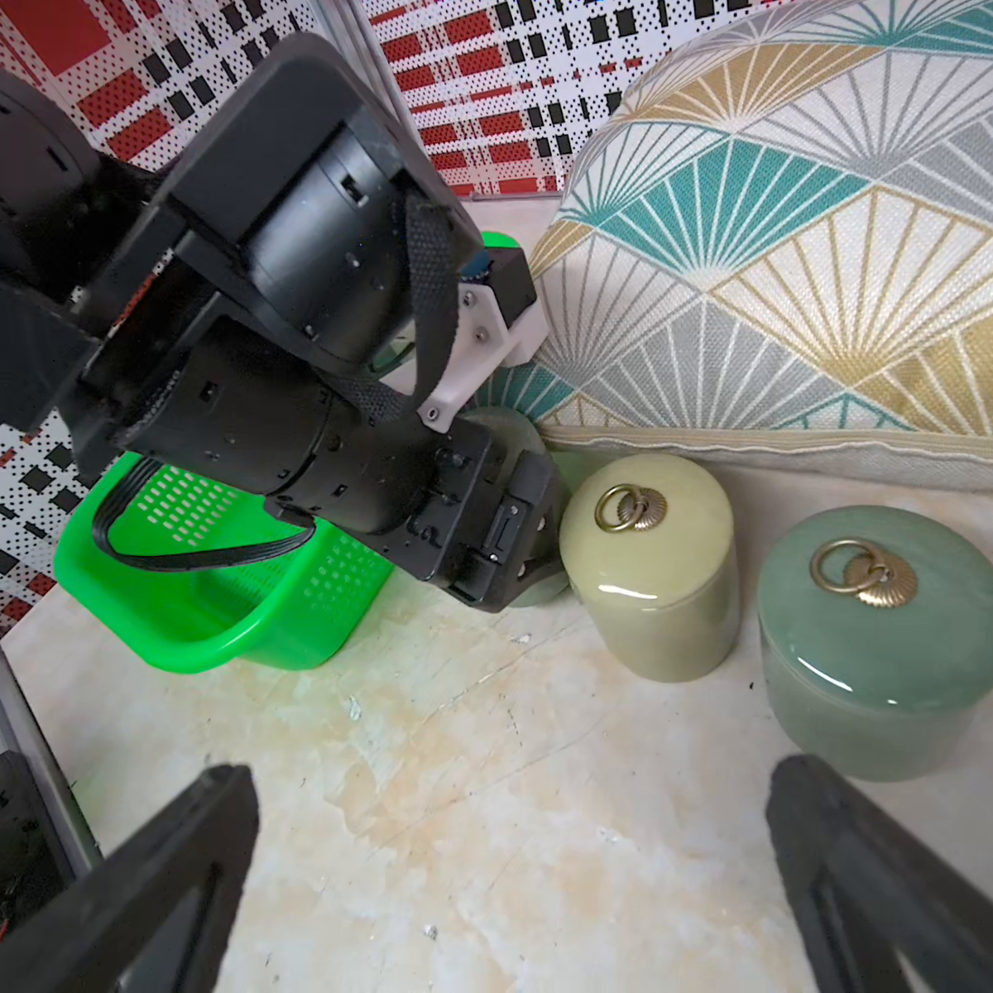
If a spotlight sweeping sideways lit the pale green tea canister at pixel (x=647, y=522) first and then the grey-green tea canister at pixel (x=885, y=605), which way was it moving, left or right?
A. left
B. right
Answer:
B. right
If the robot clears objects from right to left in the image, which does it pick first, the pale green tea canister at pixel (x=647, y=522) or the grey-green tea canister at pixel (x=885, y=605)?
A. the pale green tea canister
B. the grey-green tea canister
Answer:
B. the grey-green tea canister
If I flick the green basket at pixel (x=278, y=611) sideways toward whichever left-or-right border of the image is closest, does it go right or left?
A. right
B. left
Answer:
B. left
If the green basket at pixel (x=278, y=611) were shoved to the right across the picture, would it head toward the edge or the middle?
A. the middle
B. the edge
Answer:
A. the middle
